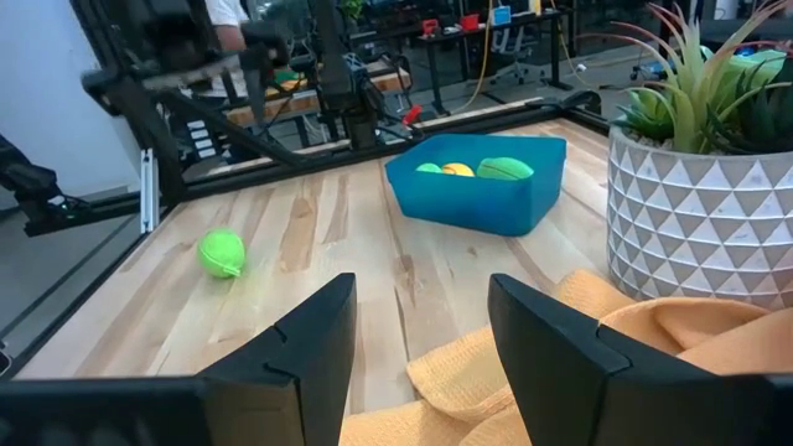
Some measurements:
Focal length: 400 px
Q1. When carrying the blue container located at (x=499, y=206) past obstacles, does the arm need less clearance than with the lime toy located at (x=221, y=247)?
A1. No

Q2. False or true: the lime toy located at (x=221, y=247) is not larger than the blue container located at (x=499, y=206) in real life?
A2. True

